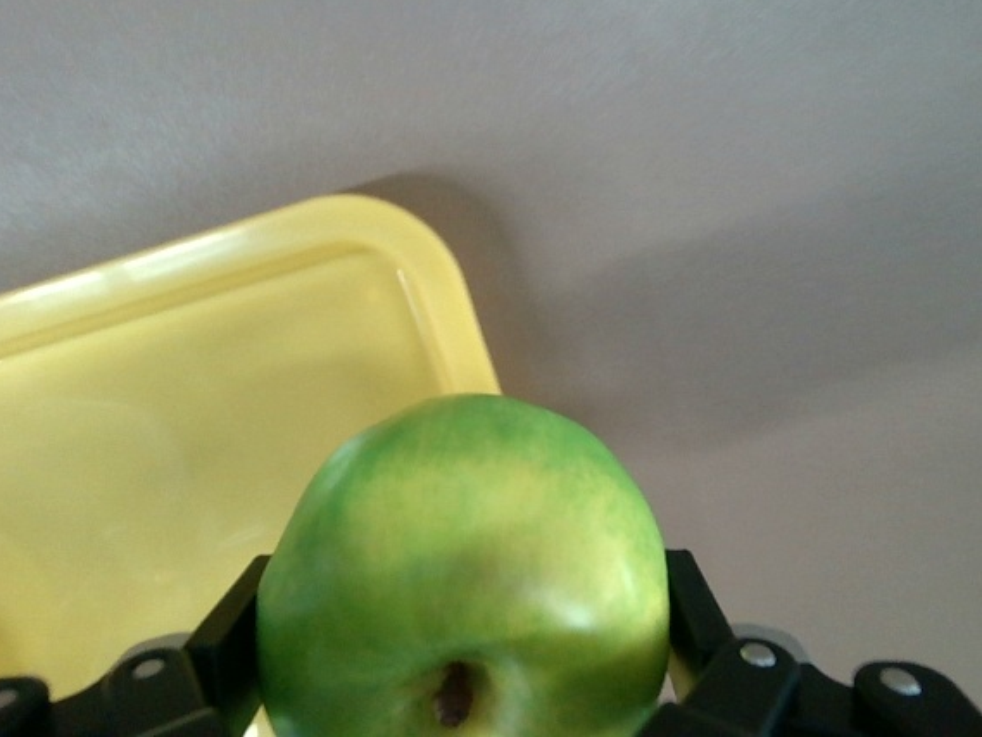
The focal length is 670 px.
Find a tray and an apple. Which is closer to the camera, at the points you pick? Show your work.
Tray: pixel (159, 396), depth ≈ 23.7 cm
Apple: pixel (466, 577), depth ≈ 10.8 cm
Compare the depths: 10.8 < 23.7
Closer to the camera: apple
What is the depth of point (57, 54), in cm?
21.1
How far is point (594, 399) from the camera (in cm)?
25.2
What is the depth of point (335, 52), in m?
0.211
